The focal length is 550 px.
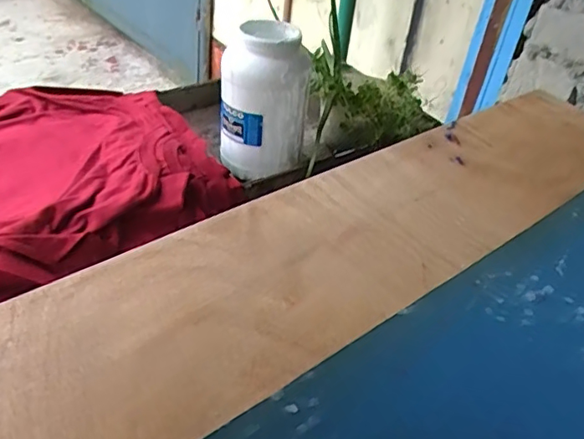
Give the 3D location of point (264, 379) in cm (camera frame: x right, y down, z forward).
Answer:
(-2.8, 16.6, 57.5)

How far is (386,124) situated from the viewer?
1.011 meters

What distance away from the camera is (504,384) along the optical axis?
23.28 inches

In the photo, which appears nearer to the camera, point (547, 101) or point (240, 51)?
point (240, 51)

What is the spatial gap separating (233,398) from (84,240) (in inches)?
12.17

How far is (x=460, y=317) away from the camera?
2.159ft

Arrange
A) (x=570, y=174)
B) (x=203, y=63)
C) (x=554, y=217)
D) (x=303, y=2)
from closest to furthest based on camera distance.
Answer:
(x=554, y=217), (x=570, y=174), (x=303, y=2), (x=203, y=63)

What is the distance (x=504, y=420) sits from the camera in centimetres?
55.9

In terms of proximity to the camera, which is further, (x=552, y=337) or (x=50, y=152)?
(x=50, y=152)

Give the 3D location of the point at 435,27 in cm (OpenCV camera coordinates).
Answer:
(41.8, -55.9, 160.5)

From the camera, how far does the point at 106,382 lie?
55.2cm

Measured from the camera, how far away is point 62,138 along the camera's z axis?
92.1 centimetres

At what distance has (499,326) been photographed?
0.657 metres

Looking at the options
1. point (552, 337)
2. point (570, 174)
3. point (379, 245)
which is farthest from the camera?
point (570, 174)

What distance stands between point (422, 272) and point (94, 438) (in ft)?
1.411

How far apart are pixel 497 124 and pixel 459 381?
622 millimetres

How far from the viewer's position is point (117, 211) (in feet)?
2.488

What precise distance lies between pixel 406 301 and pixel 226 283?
0.726ft

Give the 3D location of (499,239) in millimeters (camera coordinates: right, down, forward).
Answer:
(299, 28, 791)

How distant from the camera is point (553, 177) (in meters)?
0.929

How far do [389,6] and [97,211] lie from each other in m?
1.315

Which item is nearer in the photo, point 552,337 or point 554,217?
point 552,337

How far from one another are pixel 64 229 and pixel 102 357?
21.3cm
